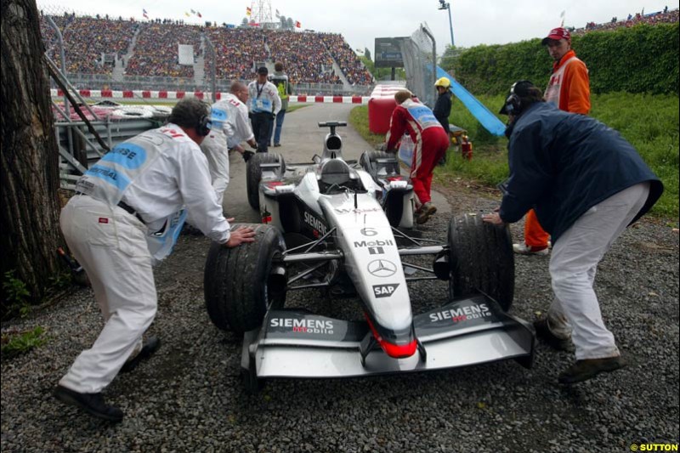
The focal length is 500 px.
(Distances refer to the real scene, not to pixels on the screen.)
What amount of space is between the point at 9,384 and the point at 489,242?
3.31 meters

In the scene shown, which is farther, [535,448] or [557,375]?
[557,375]

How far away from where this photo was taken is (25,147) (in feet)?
13.3

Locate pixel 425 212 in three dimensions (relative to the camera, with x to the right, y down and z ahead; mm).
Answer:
(1075, -171, 6309)

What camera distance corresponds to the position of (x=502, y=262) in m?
3.61

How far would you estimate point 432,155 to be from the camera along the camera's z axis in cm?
632

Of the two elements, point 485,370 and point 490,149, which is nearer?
point 485,370

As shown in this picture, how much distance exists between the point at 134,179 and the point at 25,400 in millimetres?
1478

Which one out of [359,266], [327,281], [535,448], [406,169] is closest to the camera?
[535,448]

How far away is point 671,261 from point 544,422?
11.8 ft

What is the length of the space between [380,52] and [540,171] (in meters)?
25.8

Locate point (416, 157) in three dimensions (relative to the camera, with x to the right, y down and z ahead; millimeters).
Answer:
(984, -881, 6414)

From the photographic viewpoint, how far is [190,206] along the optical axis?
3061 millimetres

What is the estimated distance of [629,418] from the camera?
2.83 metres

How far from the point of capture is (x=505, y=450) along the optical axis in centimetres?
261

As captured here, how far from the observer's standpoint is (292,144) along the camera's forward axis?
12.6 m

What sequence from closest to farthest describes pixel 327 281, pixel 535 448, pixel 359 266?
pixel 535 448 → pixel 359 266 → pixel 327 281

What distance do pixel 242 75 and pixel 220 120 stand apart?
20.7 meters

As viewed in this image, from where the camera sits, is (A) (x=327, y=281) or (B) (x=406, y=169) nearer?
(A) (x=327, y=281)

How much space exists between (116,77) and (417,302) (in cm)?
1608

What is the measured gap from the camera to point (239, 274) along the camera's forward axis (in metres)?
3.37

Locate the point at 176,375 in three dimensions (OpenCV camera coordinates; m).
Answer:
(-1.06, 0.97, 3.26)

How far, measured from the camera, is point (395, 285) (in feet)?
10.0
